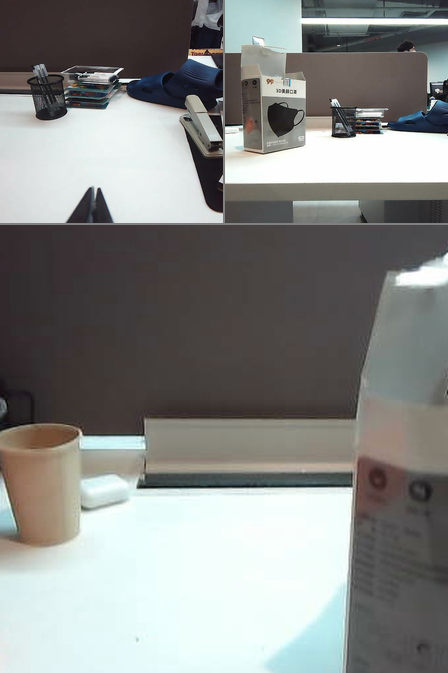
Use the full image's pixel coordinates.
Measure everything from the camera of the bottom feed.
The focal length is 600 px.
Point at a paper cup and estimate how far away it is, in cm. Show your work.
Pixel: (37, 483)
Opposite edges: (36, 424), (36, 544)
Span in pixels = 544 - 424 = 120 px
True span: about 11.1 cm
Distance = focal length * true span / span in pixels = 600 * 11.1 / 120 = 55.5 cm
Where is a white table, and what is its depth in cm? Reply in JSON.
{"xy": [209, 600], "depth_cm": 46.1}
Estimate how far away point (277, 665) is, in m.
0.393
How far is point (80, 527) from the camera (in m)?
0.575
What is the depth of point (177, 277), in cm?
69.4
